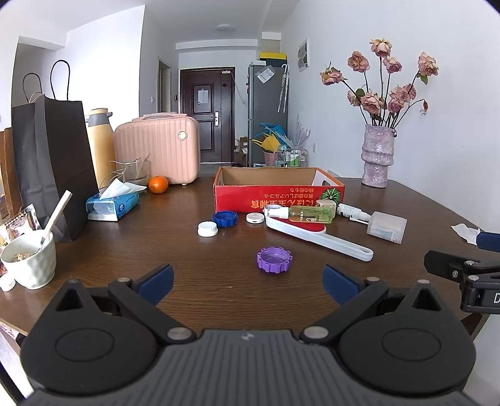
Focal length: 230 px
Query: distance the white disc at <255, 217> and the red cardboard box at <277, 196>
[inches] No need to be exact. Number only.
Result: 3
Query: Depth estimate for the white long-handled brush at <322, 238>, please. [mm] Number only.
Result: 419
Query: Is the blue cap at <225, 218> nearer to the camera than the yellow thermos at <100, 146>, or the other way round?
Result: blue cap
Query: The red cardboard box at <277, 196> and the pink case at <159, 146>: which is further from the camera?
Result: pink case
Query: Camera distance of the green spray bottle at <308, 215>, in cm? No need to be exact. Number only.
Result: 44
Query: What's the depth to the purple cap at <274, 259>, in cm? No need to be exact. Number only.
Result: 37
